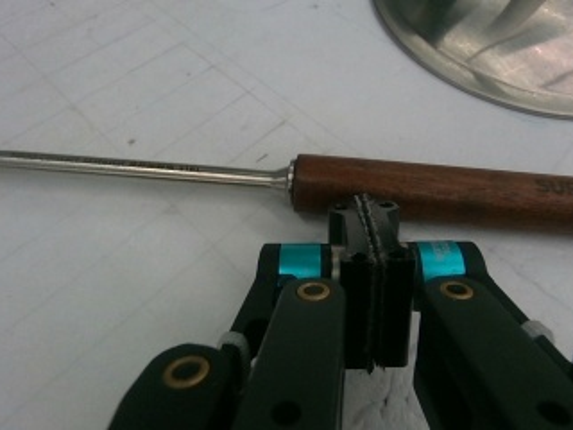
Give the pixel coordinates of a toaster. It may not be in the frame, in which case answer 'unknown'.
unknown
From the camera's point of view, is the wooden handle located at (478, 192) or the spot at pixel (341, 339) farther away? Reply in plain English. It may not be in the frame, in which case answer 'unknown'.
Between the spot at pixel (341, 339) and the wooden handle located at (478, 192), the one lying at greater depth is the wooden handle located at (478, 192).
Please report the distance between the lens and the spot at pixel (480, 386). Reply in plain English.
From the lens, the spot at pixel (480, 386) is about 4.6 centimeters away.
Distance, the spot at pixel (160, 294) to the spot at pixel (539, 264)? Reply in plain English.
A string stretched from the spot at pixel (160, 294) to the spot at pixel (539, 264) would measure 10.5 centimeters.
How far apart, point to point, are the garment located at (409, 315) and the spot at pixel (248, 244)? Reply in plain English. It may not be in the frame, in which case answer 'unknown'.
unknown
